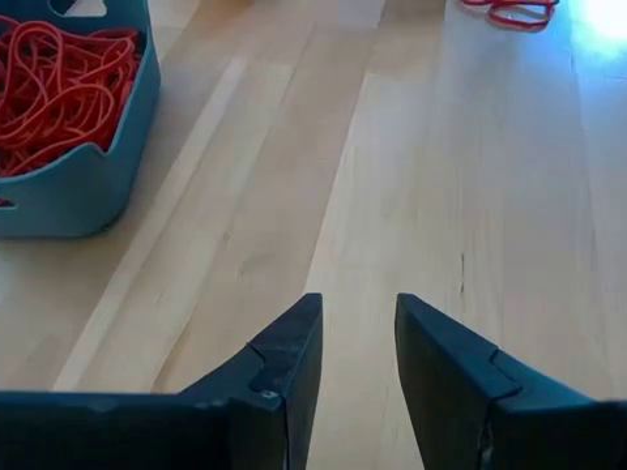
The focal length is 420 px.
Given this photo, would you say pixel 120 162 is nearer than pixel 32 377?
No

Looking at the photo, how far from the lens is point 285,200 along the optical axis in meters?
0.233

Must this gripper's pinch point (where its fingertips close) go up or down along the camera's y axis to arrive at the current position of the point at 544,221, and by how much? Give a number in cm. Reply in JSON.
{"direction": "up", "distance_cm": 2.8}

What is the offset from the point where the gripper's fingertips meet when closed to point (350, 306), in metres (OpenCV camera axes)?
(0.006, 0.013, 0.091)

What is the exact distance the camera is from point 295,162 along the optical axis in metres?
0.247

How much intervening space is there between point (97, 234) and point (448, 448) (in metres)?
0.209

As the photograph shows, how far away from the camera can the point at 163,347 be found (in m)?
0.191

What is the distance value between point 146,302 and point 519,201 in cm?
20.0

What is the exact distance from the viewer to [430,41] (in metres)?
0.305

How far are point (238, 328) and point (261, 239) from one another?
0.048 meters

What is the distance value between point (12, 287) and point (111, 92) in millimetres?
113

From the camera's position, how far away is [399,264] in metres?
0.211

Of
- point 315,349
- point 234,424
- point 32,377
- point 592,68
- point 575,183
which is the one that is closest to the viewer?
point 234,424

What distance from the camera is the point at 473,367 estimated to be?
66 millimetres

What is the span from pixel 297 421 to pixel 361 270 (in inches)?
5.69

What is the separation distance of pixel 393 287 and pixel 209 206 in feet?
0.352

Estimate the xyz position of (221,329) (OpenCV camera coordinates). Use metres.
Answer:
(-0.042, 0.044, 0.195)

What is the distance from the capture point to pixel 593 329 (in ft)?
0.626

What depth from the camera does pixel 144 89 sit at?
0.792 ft

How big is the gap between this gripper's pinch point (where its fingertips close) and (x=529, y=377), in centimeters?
5.0

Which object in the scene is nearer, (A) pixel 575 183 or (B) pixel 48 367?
(B) pixel 48 367

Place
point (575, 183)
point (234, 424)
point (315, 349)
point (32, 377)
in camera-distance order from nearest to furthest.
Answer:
point (234, 424)
point (315, 349)
point (32, 377)
point (575, 183)

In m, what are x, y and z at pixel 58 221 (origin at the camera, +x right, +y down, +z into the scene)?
(-0.120, -0.006, 0.201)

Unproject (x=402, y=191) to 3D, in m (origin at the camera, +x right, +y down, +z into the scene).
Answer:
(0.050, -0.024, 0.234)

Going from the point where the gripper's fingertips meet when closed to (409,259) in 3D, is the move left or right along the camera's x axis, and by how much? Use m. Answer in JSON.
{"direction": "right", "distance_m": 0.036}

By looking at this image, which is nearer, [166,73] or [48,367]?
[48,367]

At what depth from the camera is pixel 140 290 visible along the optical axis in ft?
0.676
